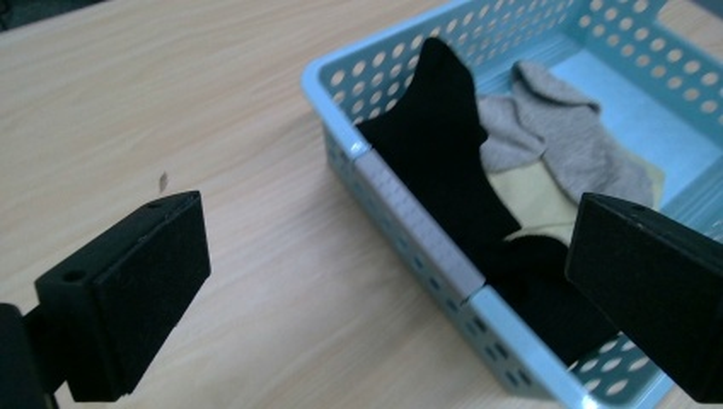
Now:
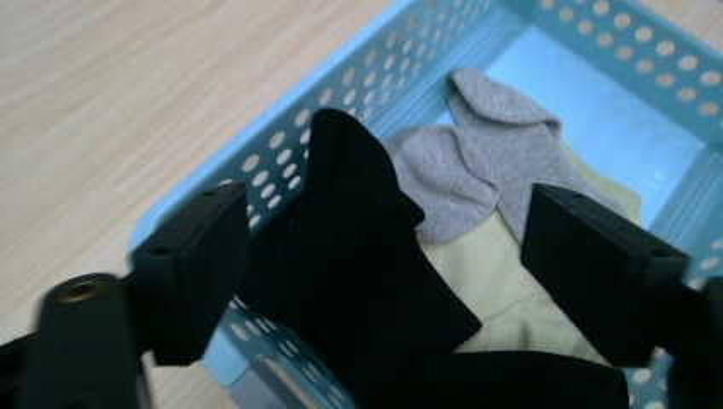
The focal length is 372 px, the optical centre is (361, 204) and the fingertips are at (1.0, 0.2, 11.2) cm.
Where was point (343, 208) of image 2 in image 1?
[434, 105]
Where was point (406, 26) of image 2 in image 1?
[495, 5]
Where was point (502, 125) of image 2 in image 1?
[553, 103]
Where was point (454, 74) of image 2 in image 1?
[520, 62]
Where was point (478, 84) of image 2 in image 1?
[538, 71]
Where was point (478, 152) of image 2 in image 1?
[532, 116]
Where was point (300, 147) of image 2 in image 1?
[408, 67]
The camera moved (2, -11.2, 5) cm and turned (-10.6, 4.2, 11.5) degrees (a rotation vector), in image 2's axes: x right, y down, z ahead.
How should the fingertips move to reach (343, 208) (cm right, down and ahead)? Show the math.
Same point in image 1: (434, 105)
Lens distortion: small
Without the rotation = (434, 105) rotated by (10.6, -4.2, -11.5) degrees = (381, 17)
Shift in y = 17 - 208 = -191 px
Pixels from centre = 17 - 204 = -187 px
Depth = (focal length · move down - pixels from centre · move ahead) / shift = (372 · (-11.2) - (-187) · 5) / (-191) = (-4166.4 - (-935)) / (-191) = -3231.4 / (-191) = 16.9 cm
Right of the camera = (x - centre x) · depth / focal length = (343 - 361) · 16.9 / 372 = -0.8 cm
Down from the camera = (y - centre y) · depth / focal length = (208 - 204) · 16.9 / 372 = 0.2 cm
Offset = (right, down, depth) - fingertips = (-0.8, 0.2, 16.9) - (1.0, 0.2, 11.2) = (-1.8, 0.0, 5.7) cm
Is that point where the fingertips would close? no
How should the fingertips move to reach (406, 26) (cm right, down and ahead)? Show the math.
Same point in image 1: (495, 5)
Lens distortion: small
Without the rotation = (495, 5) rotated by (10.6, -4.2, -11.5) degrees = (427, -112)
Shift in y = -112 - 26 = -138 px
Pixels from centre = -112 - 204 = -316 px
Depth = (focal length · move down - pixels from centre · move ahead) / shift = (372 · (-11.2) - (-316) · 5) / (-138) = (-4166.4 - (-1580)) / (-138) = -2586.4 / (-138) = 18.7 cm
Right of the camera = (x - centre x) · depth / focal length = (406 - 361) · 18.7 / 372 = 2.3 cm
Down from the camera = (y - centre y) · depth / focal length = (26 - 204) · 18.7 / 372 = -8.9 cm
Offset = (right, down, depth) - fingertips = (2.3, -8.9, 18.7) - (1.0, 0.2, 11.2) = (1.3, -9.1, 7.5) cm
Is that point where the fingertips would close? no
